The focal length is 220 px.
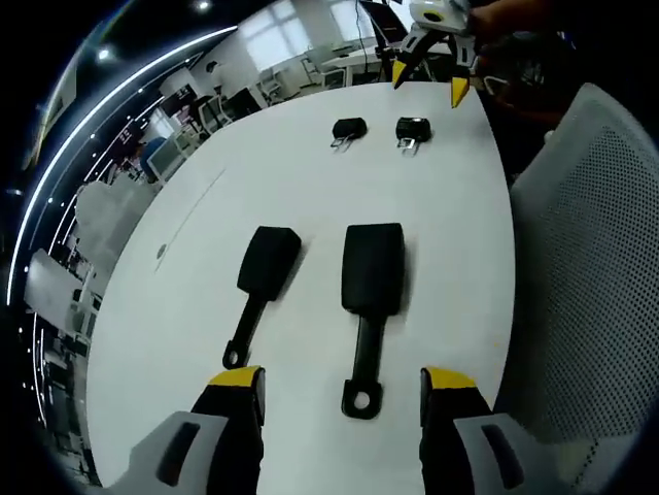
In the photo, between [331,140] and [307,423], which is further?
[331,140]

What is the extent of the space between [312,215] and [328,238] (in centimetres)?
4.4

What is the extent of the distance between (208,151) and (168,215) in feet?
0.95

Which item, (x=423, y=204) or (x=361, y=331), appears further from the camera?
(x=423, y=204)

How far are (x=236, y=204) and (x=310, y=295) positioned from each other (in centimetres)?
22.1

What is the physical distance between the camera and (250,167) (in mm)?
371

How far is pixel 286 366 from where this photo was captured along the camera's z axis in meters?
0.17

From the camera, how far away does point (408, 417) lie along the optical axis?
0.12 m

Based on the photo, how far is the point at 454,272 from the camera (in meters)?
0.17

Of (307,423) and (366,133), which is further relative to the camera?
(366,133)

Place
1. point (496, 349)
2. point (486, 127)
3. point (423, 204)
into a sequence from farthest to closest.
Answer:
point (486, 127) > point (423, 204) > point (496, 349)

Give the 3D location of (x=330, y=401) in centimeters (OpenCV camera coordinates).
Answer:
(-0.6, 11.2, 14.8)

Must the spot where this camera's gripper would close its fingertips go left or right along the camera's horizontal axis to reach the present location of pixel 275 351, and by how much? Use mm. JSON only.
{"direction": "left", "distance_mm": 60}

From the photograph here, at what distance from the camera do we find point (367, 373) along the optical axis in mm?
148

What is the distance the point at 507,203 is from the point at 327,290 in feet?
0.71

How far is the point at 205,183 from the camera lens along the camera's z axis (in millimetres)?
424

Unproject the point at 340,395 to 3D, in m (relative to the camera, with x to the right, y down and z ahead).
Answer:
(0.002, 0.106, 0.149)

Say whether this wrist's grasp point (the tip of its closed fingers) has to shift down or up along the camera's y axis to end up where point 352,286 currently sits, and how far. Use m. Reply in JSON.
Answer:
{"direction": "up", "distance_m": 0.039}

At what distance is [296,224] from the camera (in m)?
0.25

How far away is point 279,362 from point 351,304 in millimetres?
86

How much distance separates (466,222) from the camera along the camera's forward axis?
187 millimetres

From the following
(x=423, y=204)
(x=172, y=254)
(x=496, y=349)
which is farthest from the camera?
(x=172, y=254)

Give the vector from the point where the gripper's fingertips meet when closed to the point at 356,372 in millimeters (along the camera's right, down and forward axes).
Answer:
(11, 26, 34)

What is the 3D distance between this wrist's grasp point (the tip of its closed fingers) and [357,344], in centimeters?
4.6

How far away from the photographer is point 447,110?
11.73 inches

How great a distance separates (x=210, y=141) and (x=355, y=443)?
933 millimetres

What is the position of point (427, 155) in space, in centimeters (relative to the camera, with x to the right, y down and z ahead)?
(12.0, -14.1, 24.8)
